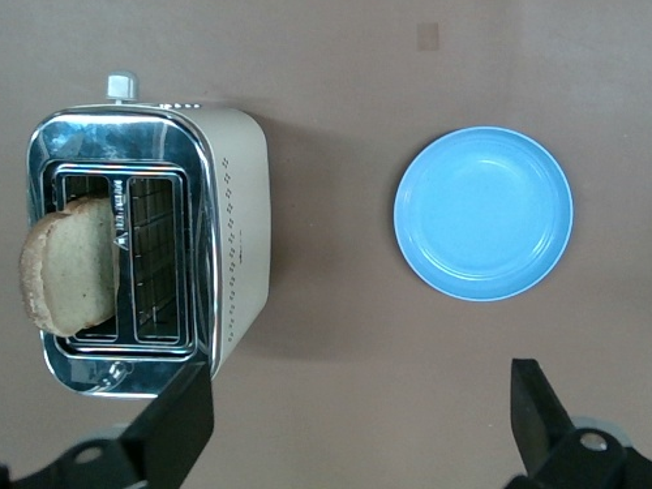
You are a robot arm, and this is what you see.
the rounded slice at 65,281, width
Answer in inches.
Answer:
2.9 inches.
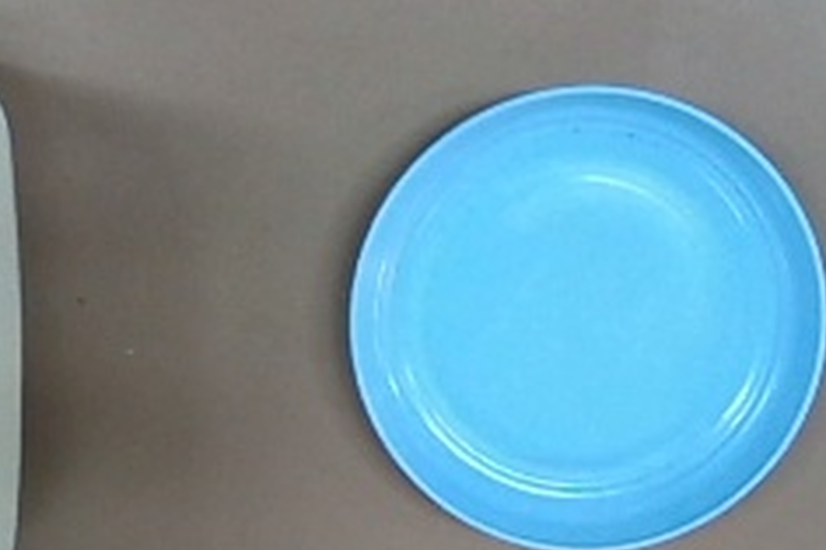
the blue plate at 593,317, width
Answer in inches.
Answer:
8.0 inches.
